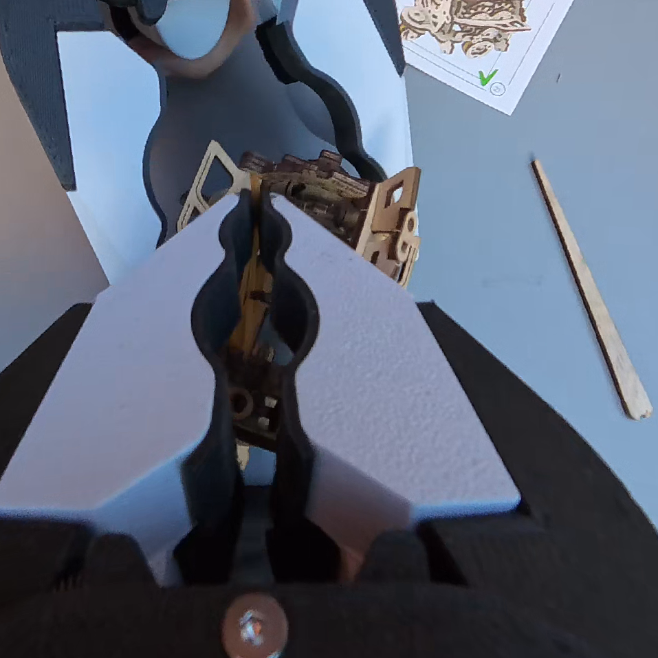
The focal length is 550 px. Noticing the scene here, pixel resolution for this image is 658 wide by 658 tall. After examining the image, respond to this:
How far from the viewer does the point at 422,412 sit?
80 millimetres

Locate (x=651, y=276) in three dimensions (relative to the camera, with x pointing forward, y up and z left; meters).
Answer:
(0.235, 0.024, -0.125)

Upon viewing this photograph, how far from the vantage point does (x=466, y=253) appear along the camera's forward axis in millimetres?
229

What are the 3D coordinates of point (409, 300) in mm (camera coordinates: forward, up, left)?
(99, 6, -13)

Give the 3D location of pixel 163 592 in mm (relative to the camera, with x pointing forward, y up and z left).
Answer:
(56, -24, 16)

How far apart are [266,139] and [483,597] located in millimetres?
201

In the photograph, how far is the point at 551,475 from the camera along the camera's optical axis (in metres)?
0.075

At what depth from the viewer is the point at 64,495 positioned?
66mm

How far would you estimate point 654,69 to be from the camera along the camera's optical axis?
0.243 meters

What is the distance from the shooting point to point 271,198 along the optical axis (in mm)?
125

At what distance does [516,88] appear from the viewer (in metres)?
0.237

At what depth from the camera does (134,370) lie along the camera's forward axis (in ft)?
0.267

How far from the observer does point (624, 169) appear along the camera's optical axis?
0.238 meters
